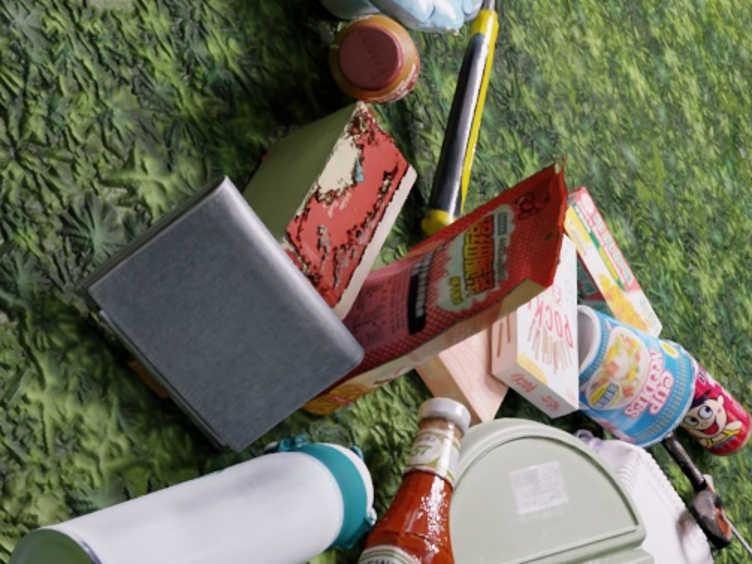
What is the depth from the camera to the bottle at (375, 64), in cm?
93.2
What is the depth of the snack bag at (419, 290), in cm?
82.0
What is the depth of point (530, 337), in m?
1.044
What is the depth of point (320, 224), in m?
0.803
